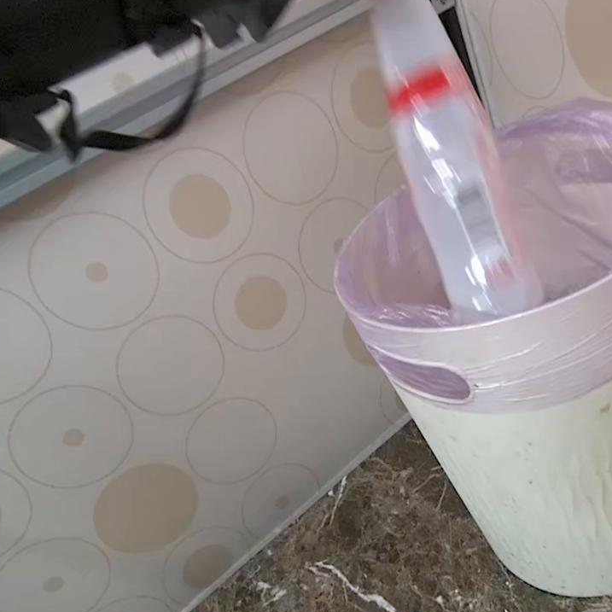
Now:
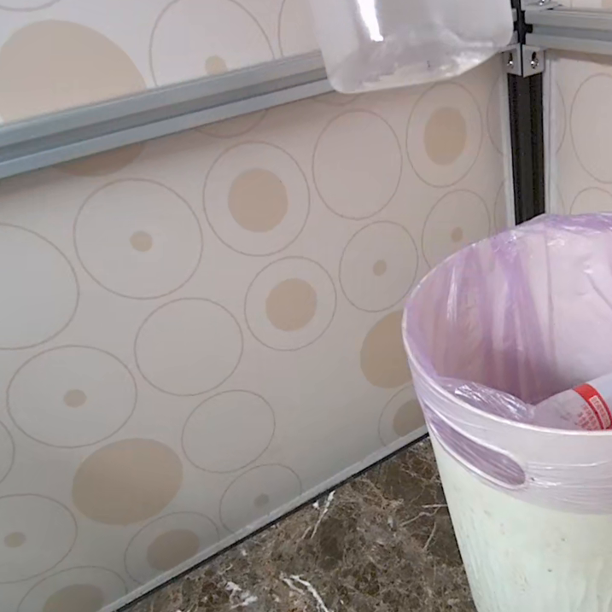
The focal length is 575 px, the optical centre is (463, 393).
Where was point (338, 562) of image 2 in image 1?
[357, 540]
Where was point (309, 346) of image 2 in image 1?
[289, 340]
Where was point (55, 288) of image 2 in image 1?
[27, 336]
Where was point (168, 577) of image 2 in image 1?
[208, 592]
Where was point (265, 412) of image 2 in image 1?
[262, 414]
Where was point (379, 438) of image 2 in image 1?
[384, 417]
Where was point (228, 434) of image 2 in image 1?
[231, 442]
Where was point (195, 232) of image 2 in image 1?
[147, 251]
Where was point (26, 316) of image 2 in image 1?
[6, 368]
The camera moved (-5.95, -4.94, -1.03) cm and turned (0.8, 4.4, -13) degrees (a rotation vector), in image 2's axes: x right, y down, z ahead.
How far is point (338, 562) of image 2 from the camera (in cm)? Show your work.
Match in image 1: (357, 540)
Lens distortion: small, but non-square pixels can throw off triangulation
Estimated depth ~ 63.0 cm
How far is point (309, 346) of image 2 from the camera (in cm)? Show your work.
Match in image 1: (289, 340)
Lens distortion: small
Without the rotation = (289, 340) rotated by (-0.8, -4.4, 13) degrees = (256, 303)
Parallax in x = 256 - 309 = -53 px
Pixels from centre = 256 - 463 = -207 px
Depth = (focal length * move right - pixels from centre * move ahead) / parallax = (575 * (-5.95) - (-207) * (-1.03)) / (-53) = (-3421.25 - 213.21) / (-53) = -3634.46 / (-53) = 68.6 cm
